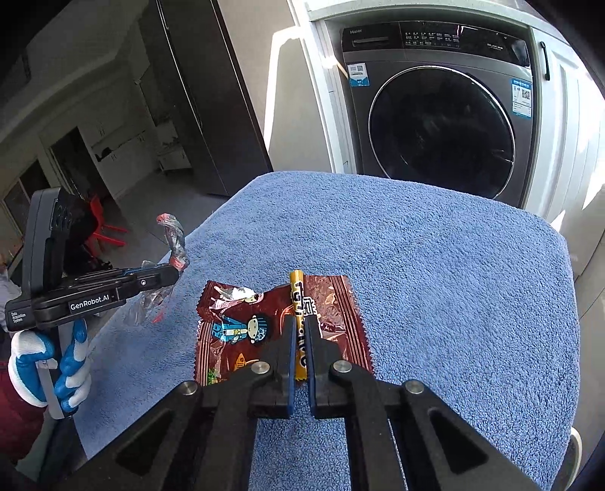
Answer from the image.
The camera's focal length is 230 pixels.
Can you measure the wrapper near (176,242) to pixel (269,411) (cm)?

Around 20 cm, point to point.

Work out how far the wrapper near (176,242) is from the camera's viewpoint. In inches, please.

Approximately 8 in.

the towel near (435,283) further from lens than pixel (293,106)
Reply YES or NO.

NO

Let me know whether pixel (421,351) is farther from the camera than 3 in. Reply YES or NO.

YES

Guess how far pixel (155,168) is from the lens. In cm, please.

Roughly 361 cm from the viewpoint.

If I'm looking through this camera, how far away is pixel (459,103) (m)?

Roughly 0.40 m.

